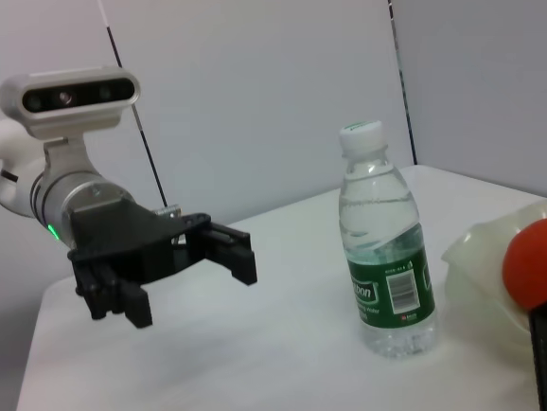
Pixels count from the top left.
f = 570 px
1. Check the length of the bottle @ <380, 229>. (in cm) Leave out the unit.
18.2
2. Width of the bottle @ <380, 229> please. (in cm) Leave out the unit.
5.7
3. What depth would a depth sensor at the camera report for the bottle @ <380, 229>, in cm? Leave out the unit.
40.3
